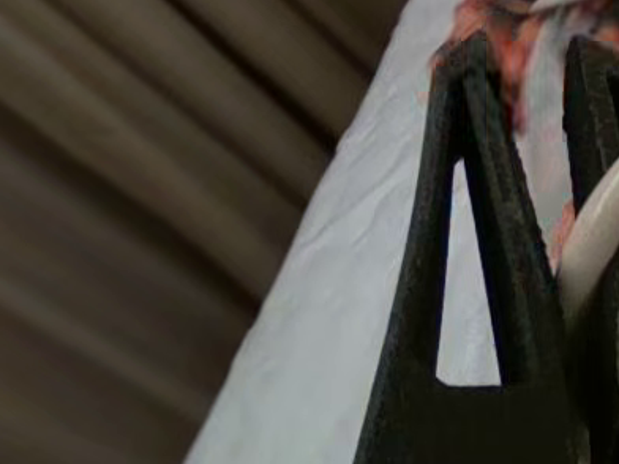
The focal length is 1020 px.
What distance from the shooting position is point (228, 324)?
1783mm

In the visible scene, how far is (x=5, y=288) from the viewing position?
5.159 feet

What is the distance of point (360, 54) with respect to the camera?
1789 mm

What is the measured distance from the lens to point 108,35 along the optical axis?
1.582 m

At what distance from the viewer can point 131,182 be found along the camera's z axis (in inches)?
62.99

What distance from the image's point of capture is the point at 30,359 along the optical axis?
63.03 inches

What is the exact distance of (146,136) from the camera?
156.2 cm

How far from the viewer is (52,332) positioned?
1611 millimetres
